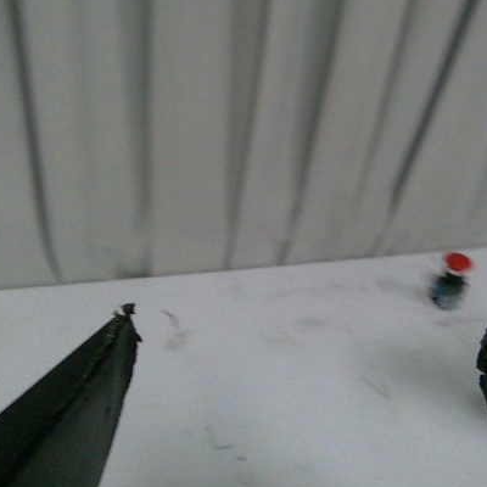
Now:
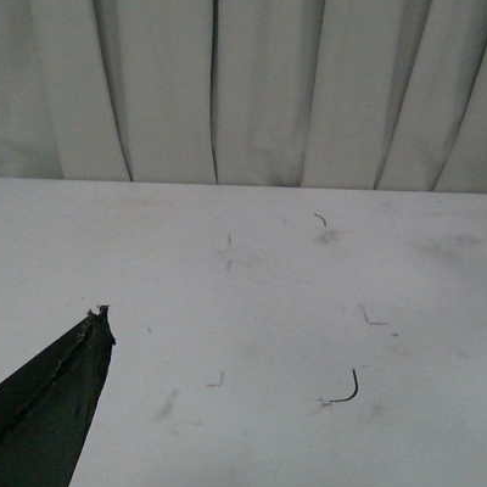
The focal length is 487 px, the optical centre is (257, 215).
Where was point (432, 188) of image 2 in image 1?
[280, 262]
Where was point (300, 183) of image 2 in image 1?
[149, 272]
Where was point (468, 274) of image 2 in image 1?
[311, 366]
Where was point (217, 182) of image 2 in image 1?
[59, 281]
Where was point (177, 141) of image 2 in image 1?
[5, 250]
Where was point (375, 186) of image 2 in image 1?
[226, 267]
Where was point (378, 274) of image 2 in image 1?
[226, 381]
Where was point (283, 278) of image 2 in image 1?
[128, 404]
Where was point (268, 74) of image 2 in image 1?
[98, 180]
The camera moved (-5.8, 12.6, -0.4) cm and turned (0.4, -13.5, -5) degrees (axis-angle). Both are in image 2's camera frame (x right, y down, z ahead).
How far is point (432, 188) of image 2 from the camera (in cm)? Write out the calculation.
In image 1: (280, 262)
Lens distortion: small
With the camera's turn undone = (280, 262) rotated by (-0.4, 13.5, 5) degrees = (394, 274)
Shift in y = 274 - 188 = 86 px
Pixels from centre = 274 - 215 = 59 px
Depth = (focal length * move down - pixels from centre * move ahead) / shift = (487 * 12.6 - 59 * (-0.4)) / 86 = (6136.2 - (-23.6)) / 86 = 6159.8 / 86 = 71.6 cm
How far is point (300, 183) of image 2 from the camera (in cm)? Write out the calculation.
In image 1: (149, 272)
Lens distortion: small
With the camera's turn undone = (149, 272) rotated by (-0.4, 13.5, 5) degrees = (261, 270)
Shift in y = 270 - 183 = 87 px
Pixels from centre = 270 - 215 = 55 px
Depth = (focal length * move down - pixels from centre * move ahead) / shift = (487 * 12.6 - 55 * (-0.4)) / 87 = (6136.2 - (-22)) / 87 = 6158.2 / 87 = 70.8 cm
